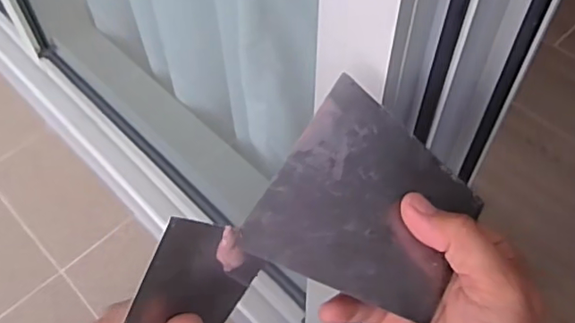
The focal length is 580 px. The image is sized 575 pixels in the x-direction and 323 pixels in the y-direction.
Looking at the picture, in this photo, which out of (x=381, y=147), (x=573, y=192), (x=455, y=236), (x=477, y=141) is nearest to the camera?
(x=455, y=236)

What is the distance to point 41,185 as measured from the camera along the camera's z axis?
3.651 feet

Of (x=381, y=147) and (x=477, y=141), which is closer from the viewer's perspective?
(x=381, y=147)

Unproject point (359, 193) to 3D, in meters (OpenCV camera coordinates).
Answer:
(0.035, 0.015, 0.283)

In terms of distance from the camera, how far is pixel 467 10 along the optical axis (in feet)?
0.952

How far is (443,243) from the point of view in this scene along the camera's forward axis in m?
0.270

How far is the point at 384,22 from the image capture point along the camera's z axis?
0.287 m

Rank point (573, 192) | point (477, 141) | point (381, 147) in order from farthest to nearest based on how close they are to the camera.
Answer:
point (573, 192) > point (477, 141) > point (381, 147)

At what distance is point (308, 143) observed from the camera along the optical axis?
285mm

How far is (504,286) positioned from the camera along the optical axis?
0.255 meters

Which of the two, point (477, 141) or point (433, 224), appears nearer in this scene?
point (433, 224)

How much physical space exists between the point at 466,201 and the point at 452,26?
0.091 metres

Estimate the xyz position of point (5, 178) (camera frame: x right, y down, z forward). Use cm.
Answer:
(-54.8, 3.4, 111.8)

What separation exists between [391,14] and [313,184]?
0.091m

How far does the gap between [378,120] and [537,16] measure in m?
0.103

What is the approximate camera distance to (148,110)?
3.402 ft

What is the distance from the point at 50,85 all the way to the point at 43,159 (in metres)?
0.181

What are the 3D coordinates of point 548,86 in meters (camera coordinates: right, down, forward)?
(0.565, -0.164, 1.259)

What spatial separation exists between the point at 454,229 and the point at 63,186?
98.7cm

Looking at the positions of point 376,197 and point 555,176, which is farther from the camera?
point 555,176

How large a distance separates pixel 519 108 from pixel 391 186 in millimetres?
1039

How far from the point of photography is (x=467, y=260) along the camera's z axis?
26.5 centimetres

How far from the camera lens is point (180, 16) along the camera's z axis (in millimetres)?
791
